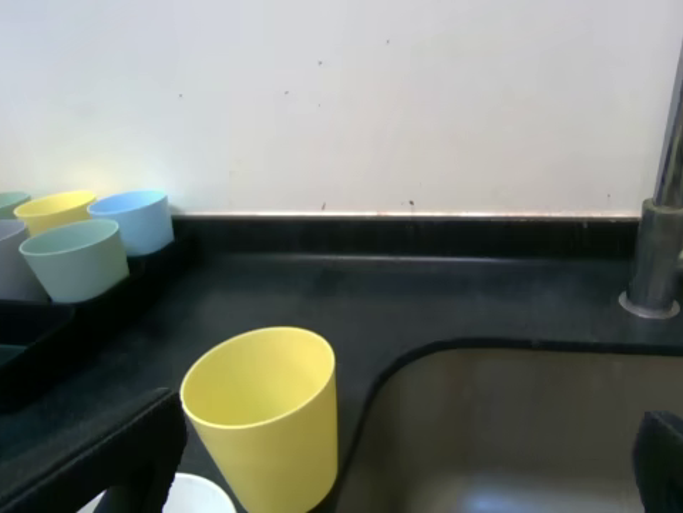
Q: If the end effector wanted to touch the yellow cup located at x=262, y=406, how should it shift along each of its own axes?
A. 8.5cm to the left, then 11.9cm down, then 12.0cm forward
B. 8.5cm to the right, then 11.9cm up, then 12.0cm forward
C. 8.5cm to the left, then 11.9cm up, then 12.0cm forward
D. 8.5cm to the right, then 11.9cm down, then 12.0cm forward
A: A
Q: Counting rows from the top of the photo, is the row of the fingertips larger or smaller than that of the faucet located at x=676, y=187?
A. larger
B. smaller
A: A
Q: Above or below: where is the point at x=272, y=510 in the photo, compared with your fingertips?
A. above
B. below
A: B
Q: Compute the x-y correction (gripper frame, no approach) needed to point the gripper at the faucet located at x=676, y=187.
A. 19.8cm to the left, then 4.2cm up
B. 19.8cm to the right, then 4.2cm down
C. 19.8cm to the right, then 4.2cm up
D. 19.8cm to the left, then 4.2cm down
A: B
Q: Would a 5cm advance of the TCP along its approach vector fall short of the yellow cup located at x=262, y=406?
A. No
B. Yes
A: B
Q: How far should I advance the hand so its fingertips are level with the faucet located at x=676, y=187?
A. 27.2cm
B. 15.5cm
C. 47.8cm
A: A
